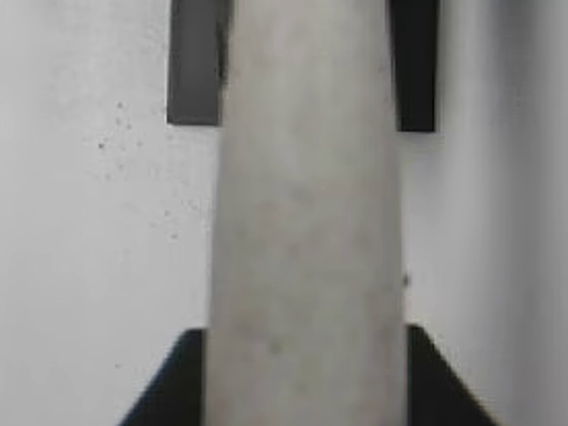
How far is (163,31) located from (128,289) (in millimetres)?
79

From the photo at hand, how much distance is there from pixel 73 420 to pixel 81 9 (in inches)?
4.90

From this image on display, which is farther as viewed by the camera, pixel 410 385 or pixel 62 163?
pixel 62 163

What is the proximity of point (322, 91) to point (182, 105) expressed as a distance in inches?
8.52

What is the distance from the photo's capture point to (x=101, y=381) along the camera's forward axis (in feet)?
1.010

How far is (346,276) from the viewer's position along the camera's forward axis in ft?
0.293

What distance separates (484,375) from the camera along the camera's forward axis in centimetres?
30.1

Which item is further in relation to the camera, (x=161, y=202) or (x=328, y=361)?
(x=161, y=202)

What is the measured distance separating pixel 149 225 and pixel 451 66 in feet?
0.338

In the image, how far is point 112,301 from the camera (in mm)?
308

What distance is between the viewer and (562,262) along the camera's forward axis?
0.981ft

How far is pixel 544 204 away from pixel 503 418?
65 millimetres

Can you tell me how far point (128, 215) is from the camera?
1.009 ft

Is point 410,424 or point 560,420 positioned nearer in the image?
point 410,424

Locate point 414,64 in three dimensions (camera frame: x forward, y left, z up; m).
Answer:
(0.297, -0.039, 0.044)

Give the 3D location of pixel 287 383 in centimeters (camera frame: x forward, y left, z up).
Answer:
(8.8, 0.0, -1.5)

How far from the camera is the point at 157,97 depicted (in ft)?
1.007

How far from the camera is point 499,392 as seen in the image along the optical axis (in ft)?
0.986

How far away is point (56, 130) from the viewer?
0.309 metres

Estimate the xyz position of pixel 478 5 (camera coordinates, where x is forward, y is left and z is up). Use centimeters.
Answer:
(30.0, -5.8, 6.2)
